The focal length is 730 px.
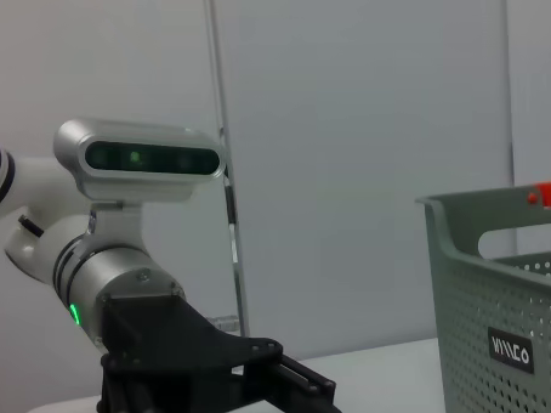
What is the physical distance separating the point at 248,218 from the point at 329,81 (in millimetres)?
181

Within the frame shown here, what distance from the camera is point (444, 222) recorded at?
560 millimetres

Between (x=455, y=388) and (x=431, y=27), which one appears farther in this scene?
(x=431, y=27)

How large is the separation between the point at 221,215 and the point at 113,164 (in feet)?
1.33

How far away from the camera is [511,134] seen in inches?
34.61

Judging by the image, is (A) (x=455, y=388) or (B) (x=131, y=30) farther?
(B) (x=131, y=30)

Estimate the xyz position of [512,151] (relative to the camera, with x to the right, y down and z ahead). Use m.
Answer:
(0.288, -0.067, 0.880)

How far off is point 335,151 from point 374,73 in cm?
10.0

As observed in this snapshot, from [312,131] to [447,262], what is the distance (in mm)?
328

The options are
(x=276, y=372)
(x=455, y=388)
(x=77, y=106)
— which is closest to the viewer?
(x=276, y=372)

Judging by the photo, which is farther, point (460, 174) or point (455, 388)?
point (460, 174)

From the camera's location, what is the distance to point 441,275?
570 mm

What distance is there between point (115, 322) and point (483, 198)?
358 mm

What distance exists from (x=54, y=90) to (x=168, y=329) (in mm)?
462

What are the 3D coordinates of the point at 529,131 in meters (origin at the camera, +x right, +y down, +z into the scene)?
(0.298, -0.088, 0.847)

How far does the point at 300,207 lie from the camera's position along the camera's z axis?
84.9cm

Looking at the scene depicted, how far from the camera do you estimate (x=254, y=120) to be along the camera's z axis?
0.83 metres

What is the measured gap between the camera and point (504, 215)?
25.38 inches

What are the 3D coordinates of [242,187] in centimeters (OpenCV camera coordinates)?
(-3.8, -2.1, 83.6)

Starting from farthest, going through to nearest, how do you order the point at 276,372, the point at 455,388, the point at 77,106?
the point at 77,106 > the point at 455,388 > the point at 276,372

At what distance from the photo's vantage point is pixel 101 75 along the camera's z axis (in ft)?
2.62

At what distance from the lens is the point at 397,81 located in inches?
33.56

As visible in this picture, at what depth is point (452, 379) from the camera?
0.58 m
